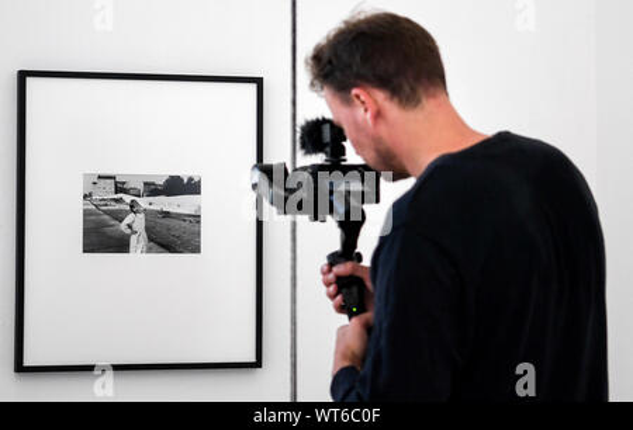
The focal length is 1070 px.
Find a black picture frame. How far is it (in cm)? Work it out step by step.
Position in the image: (23, 214)
Edges: (118, 368), (121, 73)
Size in the image = sqrt((121 - 118)^2 + (368 - 73)^2) = 295 px
True size ≈ 66.7 cm
Depth = focal length * true size / size in the image = 1070 * 66.7 / 295 = 241.9 cm
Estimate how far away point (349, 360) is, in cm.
163.2
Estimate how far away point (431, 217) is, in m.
1.45
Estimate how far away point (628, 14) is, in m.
2.52
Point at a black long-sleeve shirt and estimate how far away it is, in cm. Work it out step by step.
Position in the image: (488, 284)
Edges: (426, 399), (559, 152)
Size in the image = sqrt((559 - 426)^2 + (399 - 152)^2) = 281 px
True size ≈ 38.7 cm
Depth = focal length * true size / size in the image = 1070 * 38.7 / 281 = 147.4 cm
